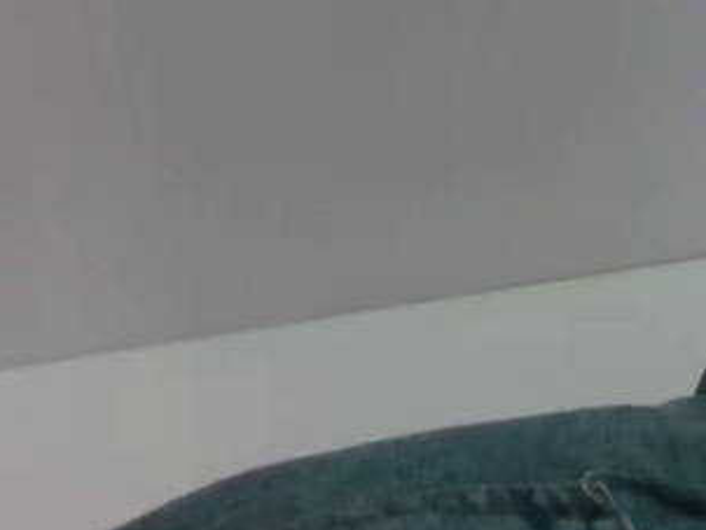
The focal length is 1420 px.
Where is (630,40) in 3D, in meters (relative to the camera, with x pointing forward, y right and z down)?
(0.443, 0.087, -0.071)

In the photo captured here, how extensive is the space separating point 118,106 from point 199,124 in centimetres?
2.3

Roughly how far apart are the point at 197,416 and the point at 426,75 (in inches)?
4.65

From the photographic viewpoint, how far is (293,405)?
387mm

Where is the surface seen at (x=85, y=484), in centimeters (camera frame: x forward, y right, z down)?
(34.8, -6.4, 5.3)

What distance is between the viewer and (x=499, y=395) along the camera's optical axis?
0.398 meters

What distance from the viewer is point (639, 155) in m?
0.465

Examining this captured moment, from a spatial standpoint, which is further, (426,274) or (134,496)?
(426,274)

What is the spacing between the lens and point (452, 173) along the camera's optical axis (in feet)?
1.414

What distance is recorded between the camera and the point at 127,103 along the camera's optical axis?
375 millimetres

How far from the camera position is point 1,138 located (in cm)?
36.6

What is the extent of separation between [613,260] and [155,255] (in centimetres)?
16.5

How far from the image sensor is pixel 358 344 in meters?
0.423

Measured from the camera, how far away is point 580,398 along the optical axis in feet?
1.308

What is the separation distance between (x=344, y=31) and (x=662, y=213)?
0.484 ft

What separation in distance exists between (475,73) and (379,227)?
54 millimetres

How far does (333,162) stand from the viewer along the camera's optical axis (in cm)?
41.0

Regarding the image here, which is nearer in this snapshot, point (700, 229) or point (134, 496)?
point (134, 496)

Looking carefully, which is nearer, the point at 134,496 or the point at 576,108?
the point at 134,496

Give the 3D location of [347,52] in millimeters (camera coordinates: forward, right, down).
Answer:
(396, -2, -59)

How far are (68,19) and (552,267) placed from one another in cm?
18.5
